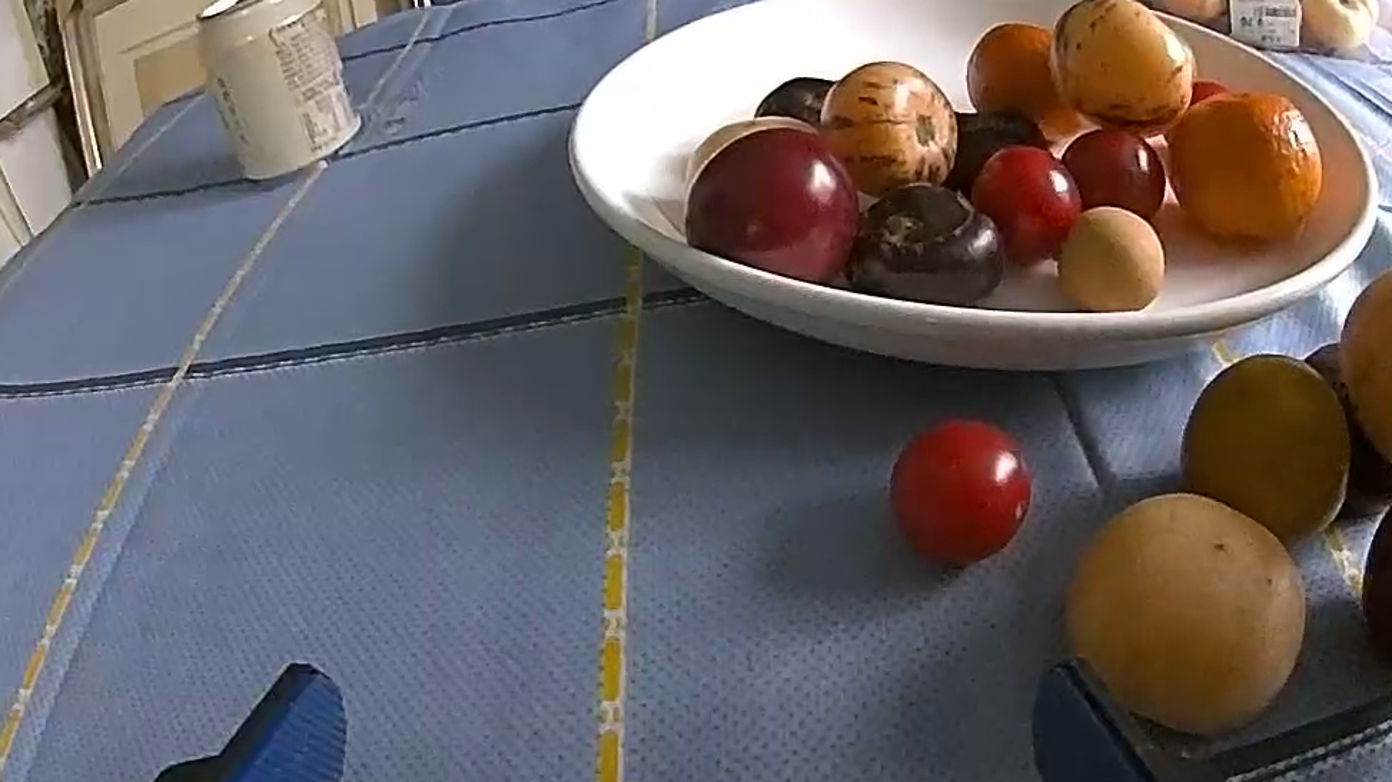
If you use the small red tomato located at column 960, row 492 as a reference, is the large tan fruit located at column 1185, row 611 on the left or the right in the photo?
right
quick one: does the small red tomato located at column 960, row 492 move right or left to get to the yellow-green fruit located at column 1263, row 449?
right
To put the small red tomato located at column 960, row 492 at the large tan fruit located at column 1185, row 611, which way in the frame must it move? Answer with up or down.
down
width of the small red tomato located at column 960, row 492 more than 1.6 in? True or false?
false
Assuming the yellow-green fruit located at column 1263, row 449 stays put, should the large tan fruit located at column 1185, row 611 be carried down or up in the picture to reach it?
up
